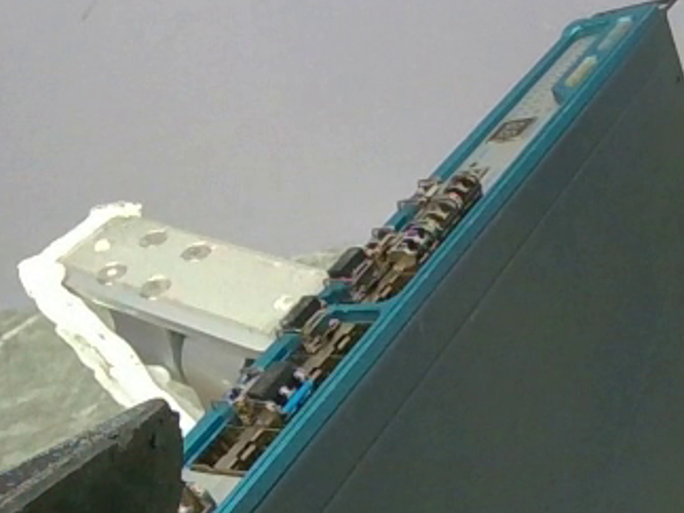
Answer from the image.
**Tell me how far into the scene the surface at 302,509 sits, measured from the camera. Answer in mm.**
In this image, the depth of the surface at 302,509 is roughly 217 mm.

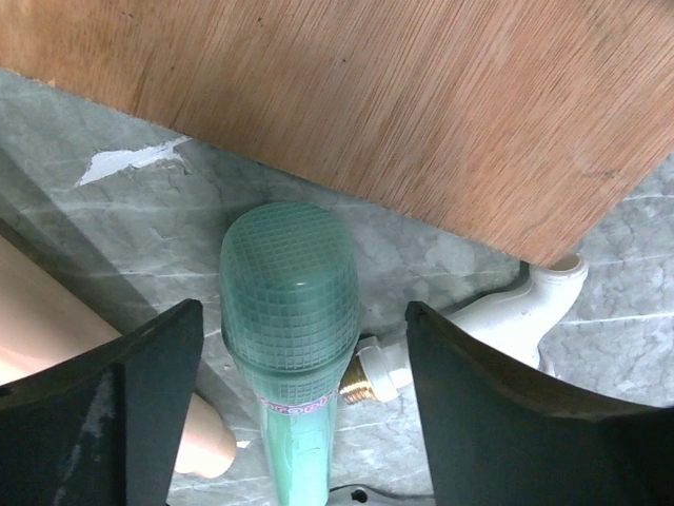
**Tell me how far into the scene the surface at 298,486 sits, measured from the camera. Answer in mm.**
In this image, the depth of the surface at 298,486 is roughly 213 mm.

